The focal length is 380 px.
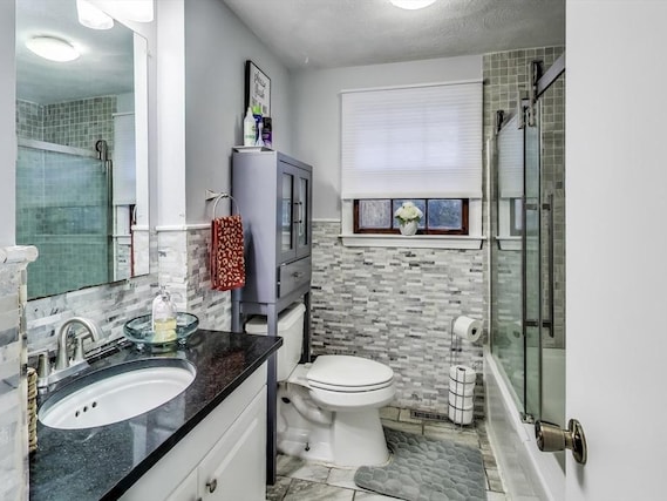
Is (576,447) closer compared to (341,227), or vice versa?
(576,447)

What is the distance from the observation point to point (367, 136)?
2692 millimetres

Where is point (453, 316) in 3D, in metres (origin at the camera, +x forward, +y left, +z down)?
(2.60, -0.81, 0.45)

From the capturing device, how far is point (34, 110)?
114cm

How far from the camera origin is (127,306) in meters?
1.48

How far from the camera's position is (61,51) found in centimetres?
122

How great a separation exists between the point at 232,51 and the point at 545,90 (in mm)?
1535

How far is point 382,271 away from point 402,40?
148 cm

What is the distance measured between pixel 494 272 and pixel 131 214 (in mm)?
2102

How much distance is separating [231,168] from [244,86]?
0.52 m

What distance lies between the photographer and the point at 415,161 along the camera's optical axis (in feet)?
8.58

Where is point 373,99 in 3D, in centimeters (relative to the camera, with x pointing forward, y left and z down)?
(267, -28, -107)

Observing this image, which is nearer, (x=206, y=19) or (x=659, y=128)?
(x=659, y=128)

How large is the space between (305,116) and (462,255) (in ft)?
4.96

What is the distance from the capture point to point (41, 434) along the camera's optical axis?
32.8 inches

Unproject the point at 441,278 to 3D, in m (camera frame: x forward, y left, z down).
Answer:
(2.61, -0.74, 0.19)

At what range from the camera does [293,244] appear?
87.3 inches

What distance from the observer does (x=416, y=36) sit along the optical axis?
227cm

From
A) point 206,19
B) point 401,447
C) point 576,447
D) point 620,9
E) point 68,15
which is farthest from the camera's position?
point 401,447

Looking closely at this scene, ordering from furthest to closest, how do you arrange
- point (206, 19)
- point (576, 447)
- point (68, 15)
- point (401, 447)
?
point (401, 447) > point (206, 19) > point (68, 15) > point (576, 447)

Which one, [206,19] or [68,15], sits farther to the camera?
[206,19]

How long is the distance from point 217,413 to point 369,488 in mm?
1151

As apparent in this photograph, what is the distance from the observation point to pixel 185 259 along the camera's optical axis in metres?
1.64
